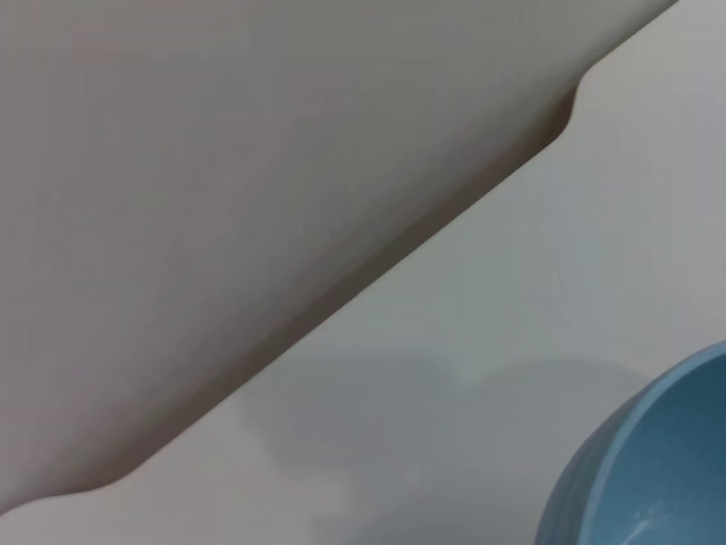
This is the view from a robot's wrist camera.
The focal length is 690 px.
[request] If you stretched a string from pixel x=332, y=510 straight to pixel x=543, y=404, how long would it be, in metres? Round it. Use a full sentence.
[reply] The direct distance between pixel x=332, y=510 and pixel x=543, y=404 works out to 0.11 metres.
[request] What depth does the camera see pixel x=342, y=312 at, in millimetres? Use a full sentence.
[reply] Looking through the camera, pixel x=342, y=312 is about 370 millimetres away.
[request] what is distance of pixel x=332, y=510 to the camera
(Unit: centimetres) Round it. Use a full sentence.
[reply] Along the camera's viewing axis, pixel x=332, y=510 is 32 centimetres out.
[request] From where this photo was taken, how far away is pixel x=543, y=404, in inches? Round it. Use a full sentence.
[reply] Pixel x=543, y=404 has a depth from the camera of 13 inches.
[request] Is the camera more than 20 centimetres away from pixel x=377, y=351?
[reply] yes
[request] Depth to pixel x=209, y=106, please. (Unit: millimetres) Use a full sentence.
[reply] Pixel x=209, y=106 has a depth from the camera of 260 millimetres.
